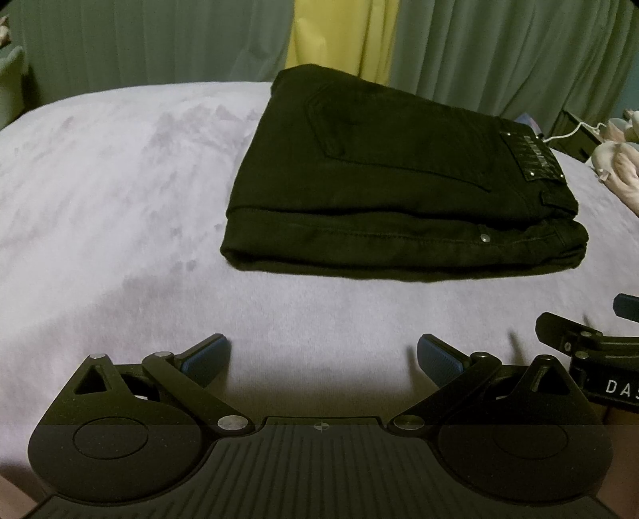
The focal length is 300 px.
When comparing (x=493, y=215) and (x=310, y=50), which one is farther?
(x=310, y=50)

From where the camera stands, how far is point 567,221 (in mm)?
216

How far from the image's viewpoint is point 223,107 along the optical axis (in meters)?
0.306

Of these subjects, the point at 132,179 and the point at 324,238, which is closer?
the point at 324,238

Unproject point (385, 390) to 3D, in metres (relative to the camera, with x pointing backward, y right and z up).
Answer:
(-0.144, 0.034, -0.065)

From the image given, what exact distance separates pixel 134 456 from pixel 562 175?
0.373 m

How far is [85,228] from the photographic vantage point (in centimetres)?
17.8

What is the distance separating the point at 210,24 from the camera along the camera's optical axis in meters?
0.698

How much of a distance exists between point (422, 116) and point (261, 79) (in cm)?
80.4

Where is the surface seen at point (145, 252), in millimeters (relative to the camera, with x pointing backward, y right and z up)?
(-174, -114, 7)

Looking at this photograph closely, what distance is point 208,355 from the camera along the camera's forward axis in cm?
11.5

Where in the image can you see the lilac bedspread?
(119, 199)

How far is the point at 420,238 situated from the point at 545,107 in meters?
1.474

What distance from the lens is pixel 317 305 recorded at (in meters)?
0.169

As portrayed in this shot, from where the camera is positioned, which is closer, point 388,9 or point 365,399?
point 365,399

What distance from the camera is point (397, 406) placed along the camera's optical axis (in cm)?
13.9

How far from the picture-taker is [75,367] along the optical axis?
120 mm

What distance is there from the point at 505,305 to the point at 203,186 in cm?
24.4
